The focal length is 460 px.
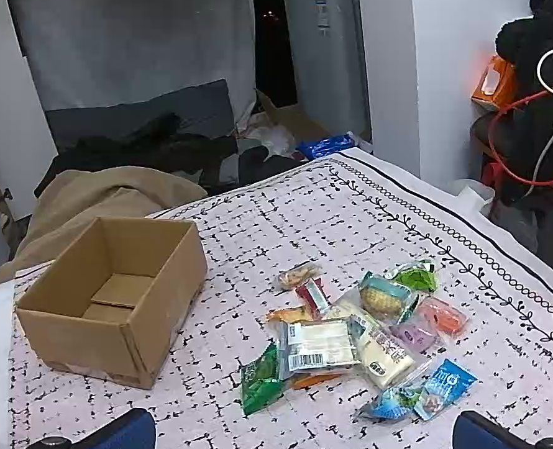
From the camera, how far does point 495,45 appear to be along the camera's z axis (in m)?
1.071

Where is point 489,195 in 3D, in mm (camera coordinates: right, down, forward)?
(489, -79, 996)

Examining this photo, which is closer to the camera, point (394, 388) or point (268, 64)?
point (394, 388)

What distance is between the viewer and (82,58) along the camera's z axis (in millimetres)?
1888

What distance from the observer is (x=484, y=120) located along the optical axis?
1.081m

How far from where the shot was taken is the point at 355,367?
43.8 cm

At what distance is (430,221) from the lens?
2.056 feet

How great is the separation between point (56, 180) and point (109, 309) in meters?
0.871

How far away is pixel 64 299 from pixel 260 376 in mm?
281

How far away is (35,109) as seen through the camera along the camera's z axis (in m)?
1.788

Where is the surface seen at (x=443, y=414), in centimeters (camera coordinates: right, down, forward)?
(15.3, 17.0, 37.7)

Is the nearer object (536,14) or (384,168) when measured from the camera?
(384,168)

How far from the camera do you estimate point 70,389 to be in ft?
1.556

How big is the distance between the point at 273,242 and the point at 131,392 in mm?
298

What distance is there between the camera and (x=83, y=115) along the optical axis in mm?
1966

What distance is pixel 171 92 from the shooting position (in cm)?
212.8

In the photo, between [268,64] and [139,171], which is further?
[268,64]

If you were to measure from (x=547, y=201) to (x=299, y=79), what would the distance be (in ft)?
4.149

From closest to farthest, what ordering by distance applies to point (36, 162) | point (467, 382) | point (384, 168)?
point (467, 382) < point (384, 168) < point (36, 162)

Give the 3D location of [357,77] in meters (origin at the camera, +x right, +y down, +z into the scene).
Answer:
(0.281, -0.533, 1.592)

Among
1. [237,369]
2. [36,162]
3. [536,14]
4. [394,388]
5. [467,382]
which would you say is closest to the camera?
[467,382]

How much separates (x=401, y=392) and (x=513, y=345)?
0.157 metres

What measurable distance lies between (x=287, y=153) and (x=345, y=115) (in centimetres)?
39.5
